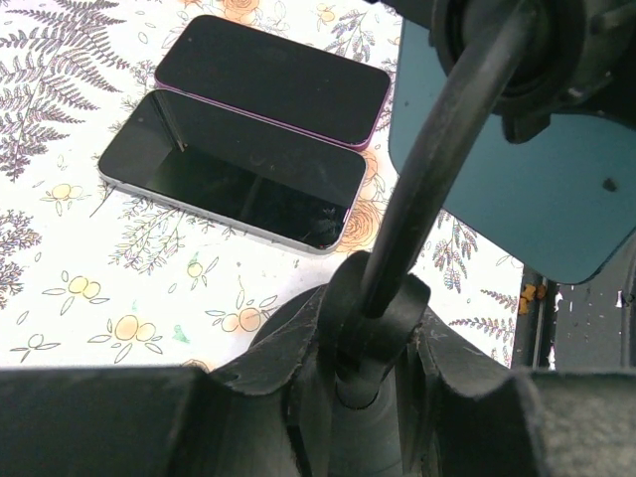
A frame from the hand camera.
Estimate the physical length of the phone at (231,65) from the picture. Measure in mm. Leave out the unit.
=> 145
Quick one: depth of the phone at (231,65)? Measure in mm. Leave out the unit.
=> 284
